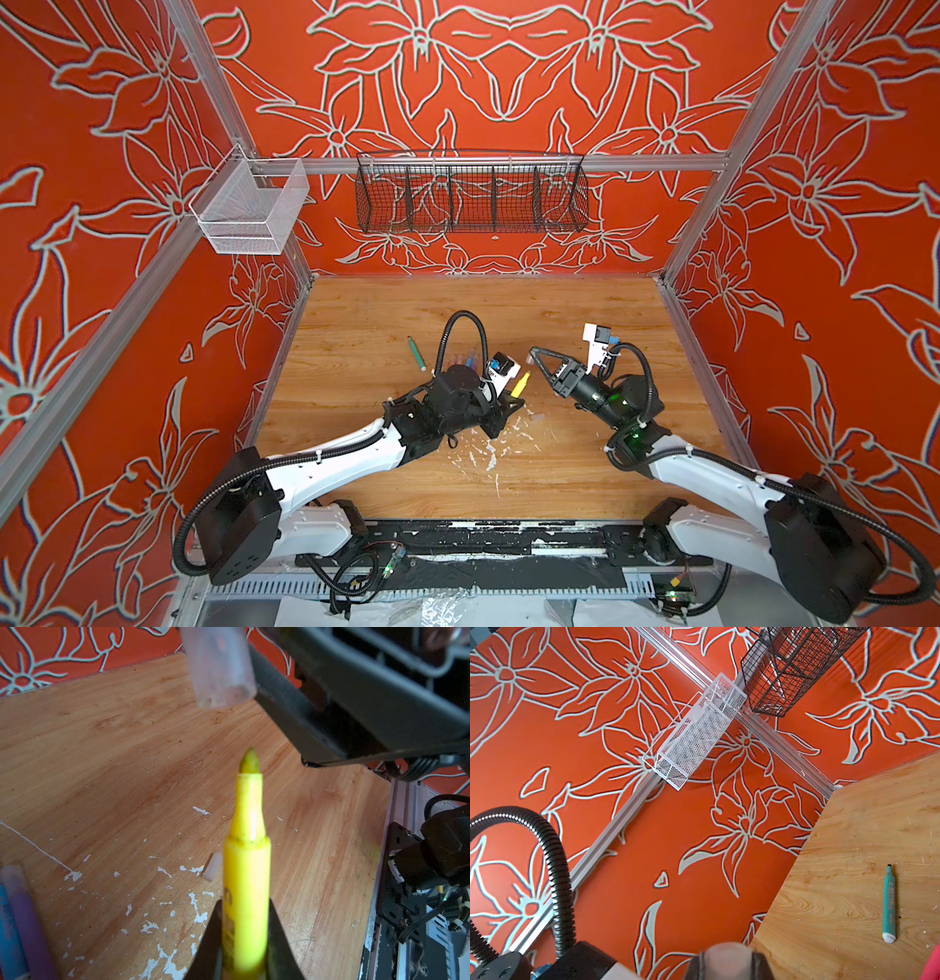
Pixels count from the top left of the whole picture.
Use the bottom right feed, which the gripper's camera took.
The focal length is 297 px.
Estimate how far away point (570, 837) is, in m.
0.70
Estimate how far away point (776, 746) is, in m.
0.88
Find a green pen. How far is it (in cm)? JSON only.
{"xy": [889, 903], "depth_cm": 41.5}
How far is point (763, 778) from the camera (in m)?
0.87
